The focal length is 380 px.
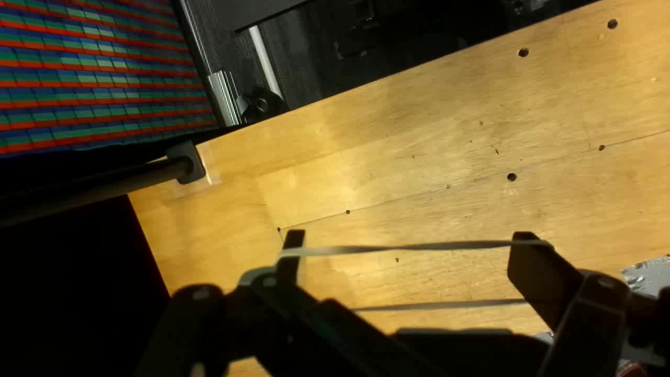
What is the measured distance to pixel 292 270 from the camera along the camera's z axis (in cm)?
12.5

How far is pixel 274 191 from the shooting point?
519 millimetres

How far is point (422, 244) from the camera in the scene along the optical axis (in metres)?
0.480

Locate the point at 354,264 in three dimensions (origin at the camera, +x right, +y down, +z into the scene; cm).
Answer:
(2.3, 9.9, 51.2)

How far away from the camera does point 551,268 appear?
130 mm

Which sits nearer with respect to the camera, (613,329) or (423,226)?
(613,329)

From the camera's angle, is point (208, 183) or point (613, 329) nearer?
point (613, 329)

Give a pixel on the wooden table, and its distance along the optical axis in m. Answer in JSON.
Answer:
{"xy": [376, 173], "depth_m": 0.474}

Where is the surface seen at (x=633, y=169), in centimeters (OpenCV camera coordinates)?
(30.8, -2.2, 40.0)

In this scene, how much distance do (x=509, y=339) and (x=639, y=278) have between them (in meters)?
0.446

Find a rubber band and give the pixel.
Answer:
(470, 243)

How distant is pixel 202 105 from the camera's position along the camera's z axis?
1.353m

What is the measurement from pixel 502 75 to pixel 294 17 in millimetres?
1062

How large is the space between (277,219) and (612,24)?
1.421 feet

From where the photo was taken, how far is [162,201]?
57.6 cm

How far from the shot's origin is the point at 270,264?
549mm

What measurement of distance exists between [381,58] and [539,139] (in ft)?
2.984

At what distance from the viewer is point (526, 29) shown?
1.303 ft

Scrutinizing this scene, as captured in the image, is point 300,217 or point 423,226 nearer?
point 423,226
